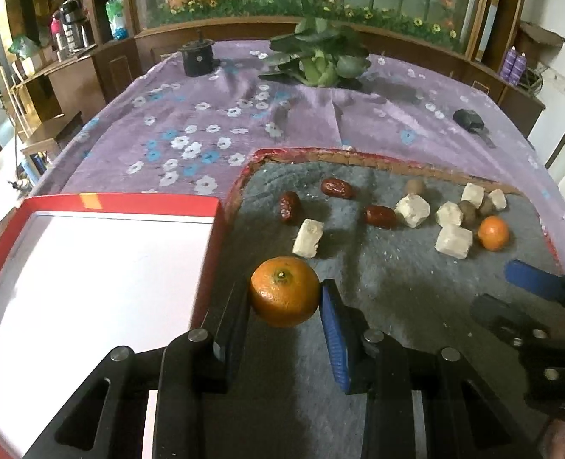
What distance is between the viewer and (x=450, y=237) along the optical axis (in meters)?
0.184

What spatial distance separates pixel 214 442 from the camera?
112mm

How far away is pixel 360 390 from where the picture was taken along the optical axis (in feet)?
0.219

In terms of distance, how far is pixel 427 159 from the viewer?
273mm

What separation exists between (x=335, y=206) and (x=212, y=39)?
4.129ft

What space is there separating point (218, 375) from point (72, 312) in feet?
0.537

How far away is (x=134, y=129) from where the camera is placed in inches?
12.00

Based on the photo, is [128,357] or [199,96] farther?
[199,96]

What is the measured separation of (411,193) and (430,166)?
0.246 feet

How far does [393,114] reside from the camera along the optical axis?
1.120 ft

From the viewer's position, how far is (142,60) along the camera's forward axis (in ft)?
3.458

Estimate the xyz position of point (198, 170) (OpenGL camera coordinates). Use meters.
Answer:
(-0.086, 0.060, -0.254)

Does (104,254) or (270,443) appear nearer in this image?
(270,443)

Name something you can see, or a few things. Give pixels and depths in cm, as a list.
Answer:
- red-rimmed white tray (96,288): 16.1 cm
- purple flowered tablecloth (211,126): 30.3 cm
- leafy plant (321,58): 33.2 cm
- black cylinder (198,58): 38.6 cm
- grey felt mat (393,288): 18.0 cm

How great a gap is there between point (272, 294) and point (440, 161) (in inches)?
11.15

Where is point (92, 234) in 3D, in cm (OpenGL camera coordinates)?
(-17.4, -0.5, -19.4)

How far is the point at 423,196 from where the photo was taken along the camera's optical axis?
235 mm
